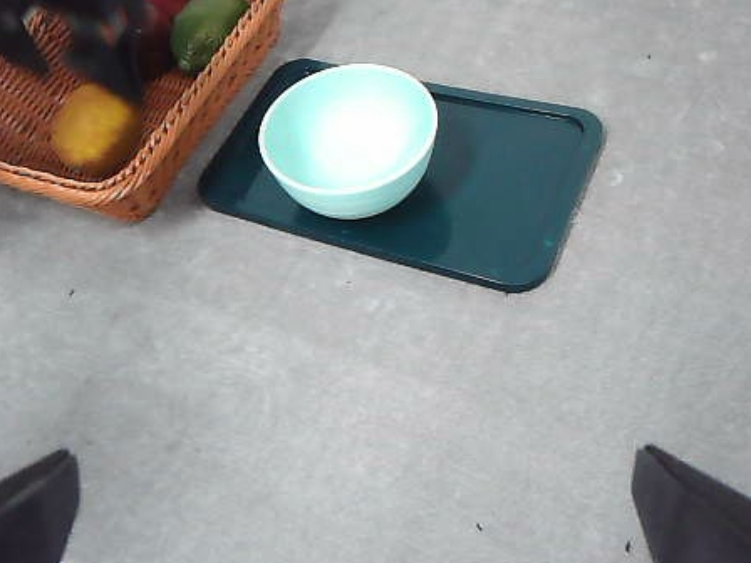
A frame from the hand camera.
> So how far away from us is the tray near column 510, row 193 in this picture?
About 51.9 cm
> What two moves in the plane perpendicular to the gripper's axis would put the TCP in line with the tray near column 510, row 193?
Right: 10.6 cm, then down: 5.3 cm
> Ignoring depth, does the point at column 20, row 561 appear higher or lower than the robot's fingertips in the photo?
Lower
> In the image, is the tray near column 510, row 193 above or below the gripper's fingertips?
Above
